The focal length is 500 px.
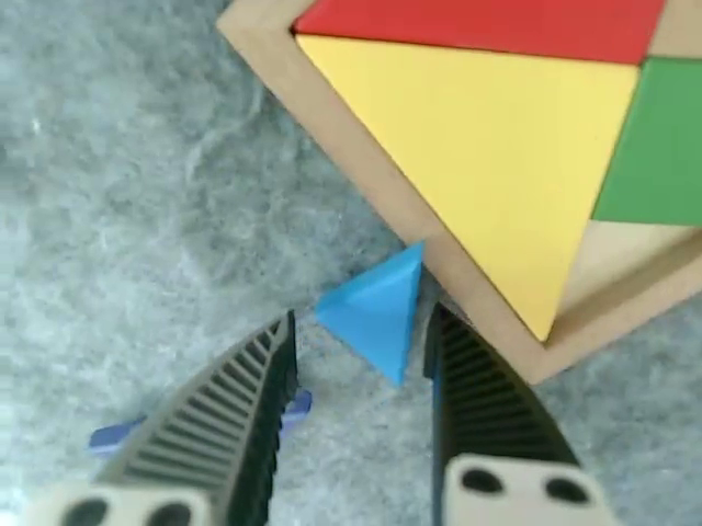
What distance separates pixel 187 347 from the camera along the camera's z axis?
15.0 cm

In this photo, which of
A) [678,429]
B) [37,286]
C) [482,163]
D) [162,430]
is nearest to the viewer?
[162,430]

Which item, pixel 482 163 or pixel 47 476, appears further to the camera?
pixel 47 476

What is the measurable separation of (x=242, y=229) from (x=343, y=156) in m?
0.036

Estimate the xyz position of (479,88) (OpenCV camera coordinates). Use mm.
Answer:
(28, -34, 100)

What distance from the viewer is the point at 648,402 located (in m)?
0.162

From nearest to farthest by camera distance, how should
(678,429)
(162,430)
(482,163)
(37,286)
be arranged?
(162,430), (482,163), (37,286), (678,429)

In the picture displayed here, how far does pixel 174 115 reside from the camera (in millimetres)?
108

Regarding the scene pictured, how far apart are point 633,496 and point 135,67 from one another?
22.4 centimetres

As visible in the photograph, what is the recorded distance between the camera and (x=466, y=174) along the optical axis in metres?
0.111

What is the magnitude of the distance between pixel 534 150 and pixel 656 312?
60mm

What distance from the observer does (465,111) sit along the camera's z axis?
10.3 cm

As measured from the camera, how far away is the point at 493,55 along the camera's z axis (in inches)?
3.78

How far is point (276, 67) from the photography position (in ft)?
0.310

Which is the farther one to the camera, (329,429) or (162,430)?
(329,429)

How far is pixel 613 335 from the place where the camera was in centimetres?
13.5

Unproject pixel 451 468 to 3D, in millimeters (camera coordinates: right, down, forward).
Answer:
(17, 32, 75)

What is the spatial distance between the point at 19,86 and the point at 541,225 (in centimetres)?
11.8

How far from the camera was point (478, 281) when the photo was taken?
0.416ft

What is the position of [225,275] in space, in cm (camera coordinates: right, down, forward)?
(-3.1, 0.5, 13.5)

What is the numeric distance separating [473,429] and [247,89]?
3.17 inches

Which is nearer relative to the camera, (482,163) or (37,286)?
(482,163)
